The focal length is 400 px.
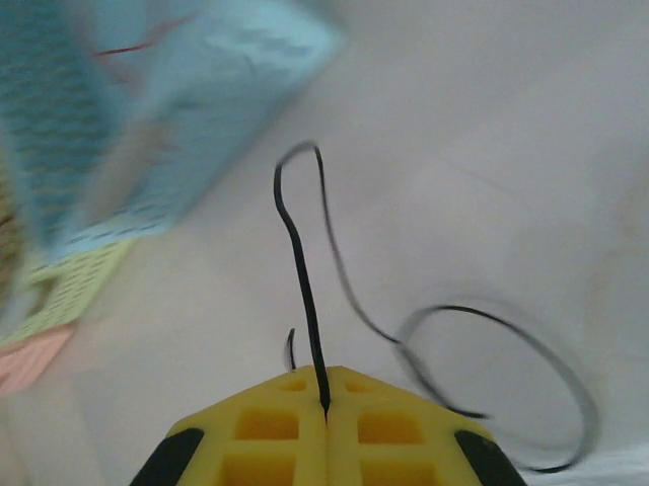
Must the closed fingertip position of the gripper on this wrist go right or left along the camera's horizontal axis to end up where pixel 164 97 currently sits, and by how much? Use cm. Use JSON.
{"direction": "left", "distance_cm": 6.2}

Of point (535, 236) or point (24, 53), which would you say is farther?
point (24, 53)

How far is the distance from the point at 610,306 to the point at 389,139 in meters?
0.109

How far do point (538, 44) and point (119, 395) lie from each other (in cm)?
43.6

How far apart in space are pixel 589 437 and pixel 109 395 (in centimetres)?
41.9

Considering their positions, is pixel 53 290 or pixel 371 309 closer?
pixel 371 309

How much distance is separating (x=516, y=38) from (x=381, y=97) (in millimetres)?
58

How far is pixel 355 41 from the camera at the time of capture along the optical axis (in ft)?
0.610

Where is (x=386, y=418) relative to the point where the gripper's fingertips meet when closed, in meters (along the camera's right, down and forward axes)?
(0.010, -0.002, -0.022)

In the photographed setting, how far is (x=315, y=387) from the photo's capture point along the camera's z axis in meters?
0.079

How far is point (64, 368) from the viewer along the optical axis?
46.9 cm

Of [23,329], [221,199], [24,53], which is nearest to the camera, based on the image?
[221,199]

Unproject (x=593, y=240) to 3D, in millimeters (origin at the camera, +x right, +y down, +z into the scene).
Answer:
(97, -1, 142)

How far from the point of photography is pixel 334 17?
0.190 metres

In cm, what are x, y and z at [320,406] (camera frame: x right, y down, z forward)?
(0.0, 2.9, 7.2)

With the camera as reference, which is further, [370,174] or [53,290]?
[53,290]

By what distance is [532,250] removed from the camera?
0.505 ft

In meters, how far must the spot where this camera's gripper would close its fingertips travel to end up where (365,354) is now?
0.119

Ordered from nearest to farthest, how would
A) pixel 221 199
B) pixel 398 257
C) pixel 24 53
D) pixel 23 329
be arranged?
pixel 398 257, pixel 221 199, pixel 24 53, pixel 23 329

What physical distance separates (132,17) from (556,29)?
27.1 cm

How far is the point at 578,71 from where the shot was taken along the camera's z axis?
0.137m

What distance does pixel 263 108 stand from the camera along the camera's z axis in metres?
0.207

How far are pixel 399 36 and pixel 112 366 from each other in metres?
0.389

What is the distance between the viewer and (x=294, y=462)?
57 millimetres

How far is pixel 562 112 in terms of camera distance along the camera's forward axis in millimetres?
142

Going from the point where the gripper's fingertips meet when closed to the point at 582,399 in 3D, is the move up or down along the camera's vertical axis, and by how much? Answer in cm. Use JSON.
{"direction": "down", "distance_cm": 2.6}

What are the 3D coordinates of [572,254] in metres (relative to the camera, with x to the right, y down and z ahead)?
(0.092, 0.004, 0.146)
